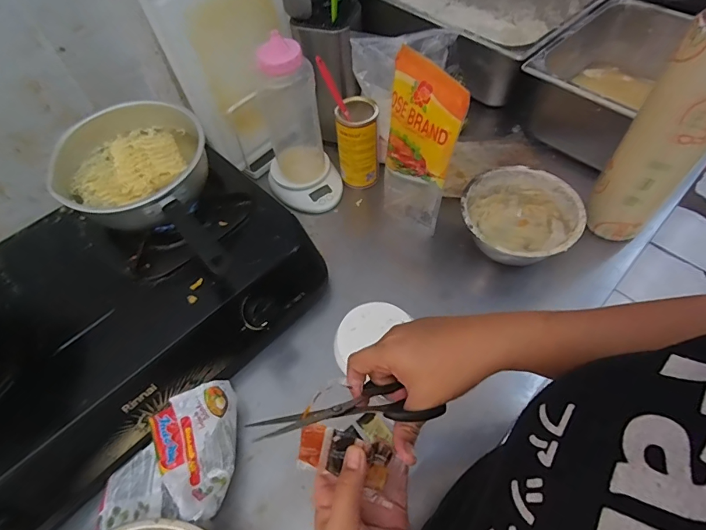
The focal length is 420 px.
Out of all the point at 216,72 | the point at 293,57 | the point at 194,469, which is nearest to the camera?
the point at 194,469

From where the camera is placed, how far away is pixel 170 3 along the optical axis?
560mm

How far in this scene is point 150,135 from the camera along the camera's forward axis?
0.593m

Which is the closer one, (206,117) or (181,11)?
(181,11)

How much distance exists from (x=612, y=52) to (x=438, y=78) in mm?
552

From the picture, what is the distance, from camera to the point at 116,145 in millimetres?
579

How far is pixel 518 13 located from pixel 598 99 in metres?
0.434

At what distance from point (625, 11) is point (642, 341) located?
75.0 cm

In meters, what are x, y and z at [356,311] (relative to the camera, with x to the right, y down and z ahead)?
(0.005, 0.065, 0.589)

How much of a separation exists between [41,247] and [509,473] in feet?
2.109

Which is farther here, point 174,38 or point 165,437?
point 174,38

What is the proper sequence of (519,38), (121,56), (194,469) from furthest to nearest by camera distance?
1. (519,38)
2. (121,56)
3. (194,469)

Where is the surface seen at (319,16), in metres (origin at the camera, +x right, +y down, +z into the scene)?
(-0.053, -0.389, 0.650)

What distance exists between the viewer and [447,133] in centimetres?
52.3

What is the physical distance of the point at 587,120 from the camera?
682mm

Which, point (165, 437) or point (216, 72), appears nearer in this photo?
point (165, 437)

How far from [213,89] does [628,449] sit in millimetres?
682

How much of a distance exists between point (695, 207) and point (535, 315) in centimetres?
181.8

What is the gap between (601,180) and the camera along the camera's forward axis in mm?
612

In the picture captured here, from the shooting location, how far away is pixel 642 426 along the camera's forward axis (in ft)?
0.613

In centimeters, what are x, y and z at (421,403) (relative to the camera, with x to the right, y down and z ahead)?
(5.2, 10.6, 31.9)

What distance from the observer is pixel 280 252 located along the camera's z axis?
1.868ft

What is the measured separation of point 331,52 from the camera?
662 mm
